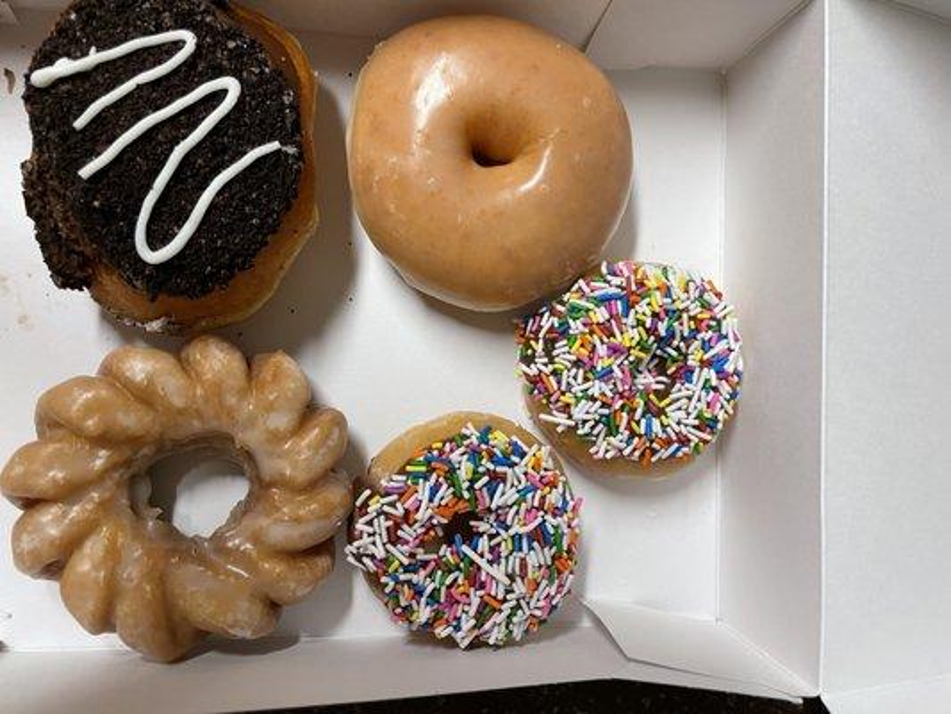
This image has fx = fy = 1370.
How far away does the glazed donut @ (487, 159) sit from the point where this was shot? 44.2 cm
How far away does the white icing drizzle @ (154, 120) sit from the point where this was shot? 39.0 cm
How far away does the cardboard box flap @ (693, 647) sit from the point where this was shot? 44.0 cm
